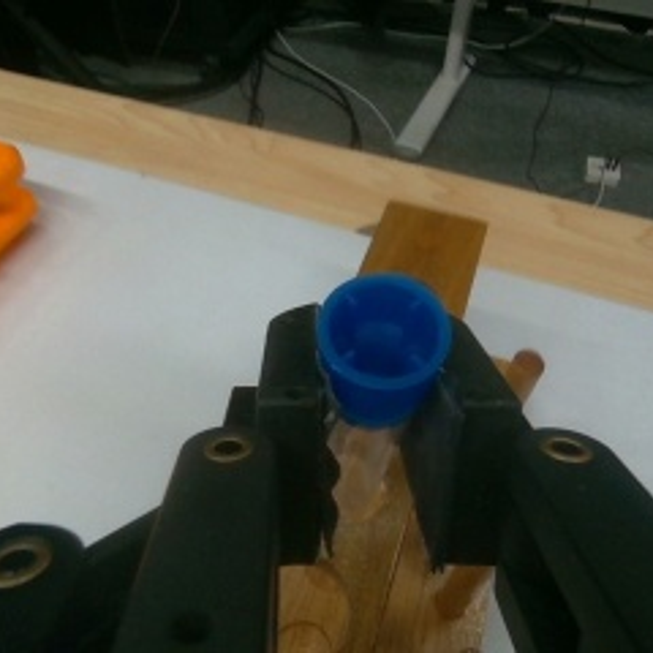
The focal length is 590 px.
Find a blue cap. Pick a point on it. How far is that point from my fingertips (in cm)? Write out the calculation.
Where the fingertips would meet: pixel (350, 360), depth ≈ 11.2 cm
Blue cap: pixel (382, 327), depth ≈ 8.7 cm
Ahead = object depth − fingertip depth = 8.7 − 11.2 = -2.5 cm
Right of the fingertips ≈ 0.3 cm
Down from the fingertips ≈ -0.6 cm
Total distance = √(ahead² + right² + down²) = √((-2.5)² + 0.3² + (-0.6)²) = 2.6 cm
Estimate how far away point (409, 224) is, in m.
0.20
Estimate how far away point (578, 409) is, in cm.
25.0
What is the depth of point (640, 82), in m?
1.59
